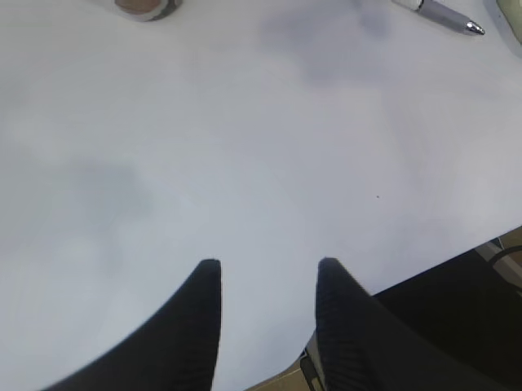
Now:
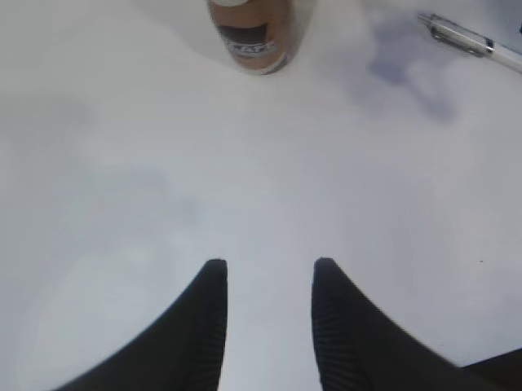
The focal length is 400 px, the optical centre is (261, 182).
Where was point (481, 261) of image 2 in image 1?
[379, 198]
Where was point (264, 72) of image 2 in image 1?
[151, 17]
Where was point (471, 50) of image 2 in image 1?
out of view
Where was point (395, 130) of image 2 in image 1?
[292, 76]
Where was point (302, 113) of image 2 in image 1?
[196, 63]
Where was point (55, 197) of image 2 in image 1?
out of view
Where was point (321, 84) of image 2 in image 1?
[213, 30]
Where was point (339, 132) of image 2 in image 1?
[236, 81]
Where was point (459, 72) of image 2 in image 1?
[350, 12]
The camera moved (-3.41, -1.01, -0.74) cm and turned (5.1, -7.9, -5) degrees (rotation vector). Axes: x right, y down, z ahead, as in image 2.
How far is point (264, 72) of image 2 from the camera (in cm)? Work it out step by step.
Same point in image 1: (151, 17)
Lens distortion: small
Without the rotation = (151, 17) rotated by (-5.1, 7.9, 5) degrees = (223, 55)
Parallax in x = 223 - 264 = -41 px
Pixels from centre = 223 - 261 = -38 px
Depth = (focal length * move right - pixels from centre * move ahead) / parallax = (400 * (-3.41) - (-38) * (-0.74)) / (-41) = (-1364 - 28.12) / (-41) = -1392.12 / (-41) = 34.0 cm
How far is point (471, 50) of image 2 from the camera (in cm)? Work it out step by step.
Same point in image 1: out of view, so can't triangulate
Depth ≈ 32.2 cm
